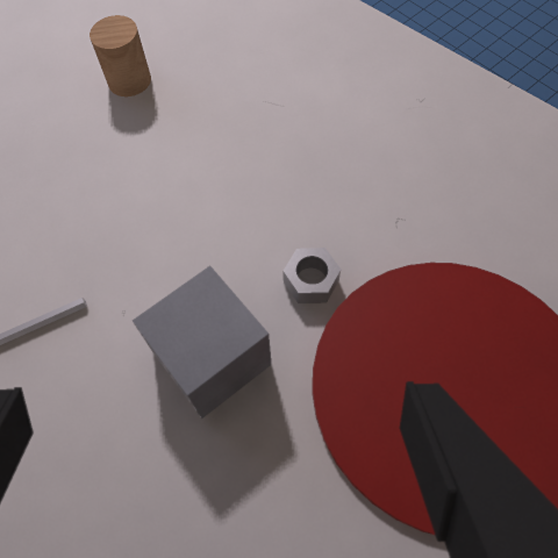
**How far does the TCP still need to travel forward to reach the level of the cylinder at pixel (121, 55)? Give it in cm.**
around 16.0 cm

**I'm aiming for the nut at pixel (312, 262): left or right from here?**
right

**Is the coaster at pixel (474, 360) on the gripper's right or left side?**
right

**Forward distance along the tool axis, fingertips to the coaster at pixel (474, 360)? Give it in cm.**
around 5.2 cm

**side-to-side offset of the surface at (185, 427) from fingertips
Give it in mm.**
14 mm left

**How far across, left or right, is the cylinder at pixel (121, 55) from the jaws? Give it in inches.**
1.9 in left

